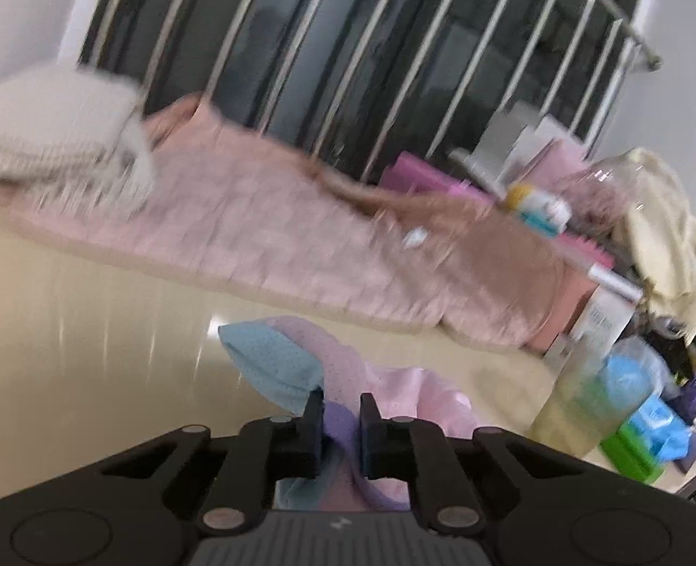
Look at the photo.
- Locate a cream knitted throw with one point.
= (22, 143)
- Report the depth value at point (539, 4). Report lengths in centimeters.
= 80.7
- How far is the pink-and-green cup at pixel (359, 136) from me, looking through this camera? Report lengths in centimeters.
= no pink-and-green cup visible
- Give the pixel coordinates of a pink blanket.
= (290, 218)
